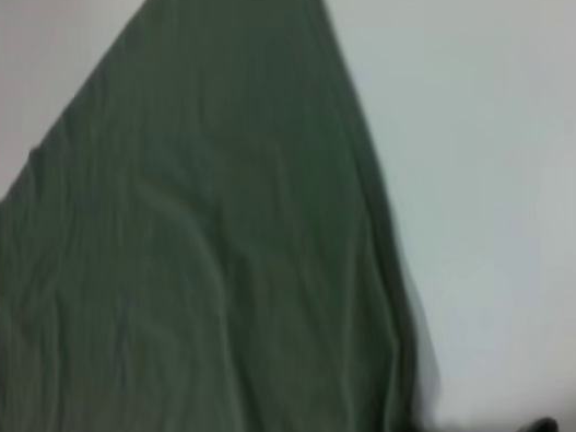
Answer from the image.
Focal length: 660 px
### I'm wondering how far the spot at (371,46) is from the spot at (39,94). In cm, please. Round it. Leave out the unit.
50

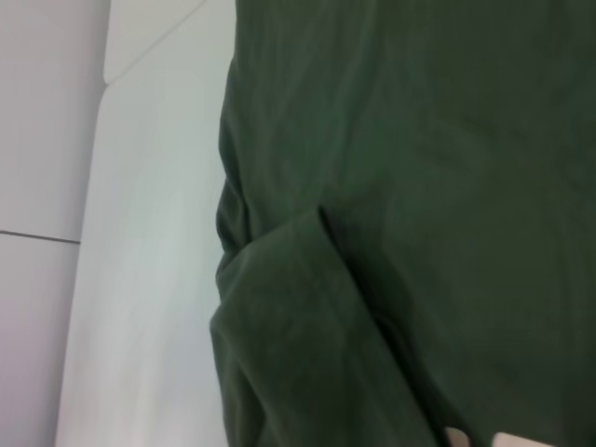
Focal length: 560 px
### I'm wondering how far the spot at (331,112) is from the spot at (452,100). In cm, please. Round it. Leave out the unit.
9

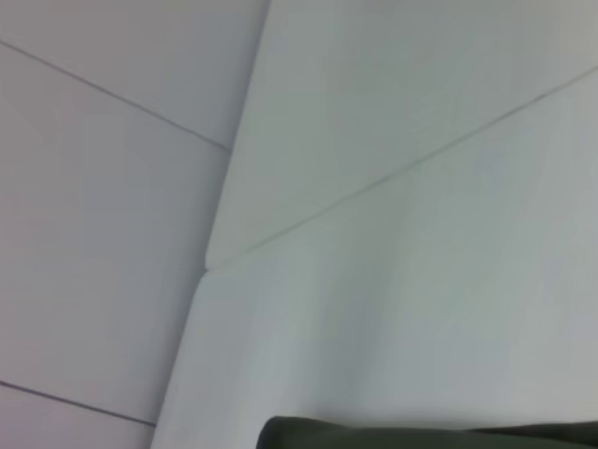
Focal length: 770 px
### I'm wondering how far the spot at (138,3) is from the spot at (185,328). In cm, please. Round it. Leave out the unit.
45

